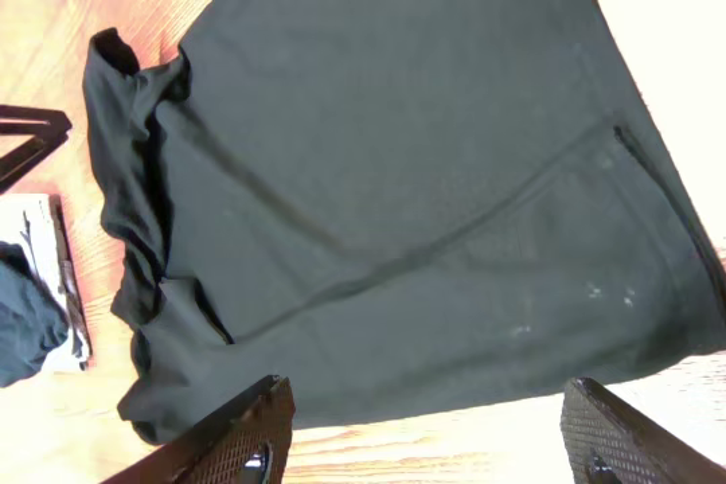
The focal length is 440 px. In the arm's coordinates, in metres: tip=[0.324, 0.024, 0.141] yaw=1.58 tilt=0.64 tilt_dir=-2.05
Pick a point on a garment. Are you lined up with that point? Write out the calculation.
Garment: pixel (398, 213)
Spot straight below the gripper: (592, 273)
Gap right in the picture ≈ -0.125 m
Gap up in the picture ≈ 0.024 m
Picture right, in the arm's axes = (cos(yaw), sin(yaw)) = (cos(1.58), sin(1.58)) = (-0.009, 1.000)
Picture up, in the arm's axes = (-sin(yaw), cos(yaw)) = (-1.000, -0.009)
Move = gap right · picture right + gap up · picture up = -0.125 · (-0.009, 1.000) + 0.024 · (-1.000, -0.009) = (-0.023, -0.125) m
New position = tip + move = (0.324, 0.024) + (-0.023, -0.125) = (0.301, -0.101) m
Length of the move = √((-0.023)² + (-0.125)²) = 0.127 m
Lined up (within 0.02 m)? 0.127 ≥ 0.02, so no
